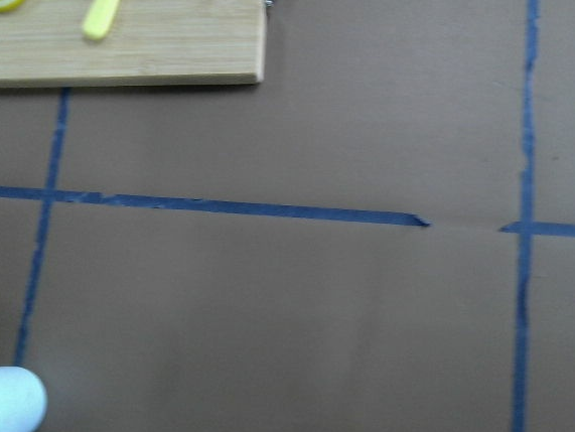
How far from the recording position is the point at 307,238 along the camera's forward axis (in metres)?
0.376

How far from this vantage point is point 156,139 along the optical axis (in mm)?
403

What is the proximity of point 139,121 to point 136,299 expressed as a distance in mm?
152

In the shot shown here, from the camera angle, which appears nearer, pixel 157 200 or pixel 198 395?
pixel 198 395

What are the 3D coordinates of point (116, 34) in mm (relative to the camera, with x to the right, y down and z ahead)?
(-147, -156, 405)

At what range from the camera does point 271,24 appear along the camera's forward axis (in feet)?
1.341

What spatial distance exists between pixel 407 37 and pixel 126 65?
24.0 centimetres

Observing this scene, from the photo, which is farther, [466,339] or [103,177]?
[103,177]

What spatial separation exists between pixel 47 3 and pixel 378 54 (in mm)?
294

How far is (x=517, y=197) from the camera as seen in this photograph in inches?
14.33

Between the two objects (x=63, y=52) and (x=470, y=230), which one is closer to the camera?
(x=470, y=230)

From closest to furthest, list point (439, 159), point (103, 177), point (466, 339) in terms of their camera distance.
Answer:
point (466, 339)
point (439, 159)
point (103, 177)

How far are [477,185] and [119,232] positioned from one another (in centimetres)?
29.6

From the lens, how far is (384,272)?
36.6cm

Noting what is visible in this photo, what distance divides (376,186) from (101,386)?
27.2 cm

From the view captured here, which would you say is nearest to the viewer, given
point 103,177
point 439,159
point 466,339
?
point 466,339

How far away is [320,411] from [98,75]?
0.331 meters

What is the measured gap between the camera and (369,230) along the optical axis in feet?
1.221

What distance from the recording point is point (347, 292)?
1.202ft

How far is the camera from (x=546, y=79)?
1.234 feet

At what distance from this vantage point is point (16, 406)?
0.332m

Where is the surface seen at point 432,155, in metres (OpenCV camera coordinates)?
(0.118, -0.049, 0.376)

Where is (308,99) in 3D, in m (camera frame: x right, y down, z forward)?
(0.018, -0.099, 0.394)
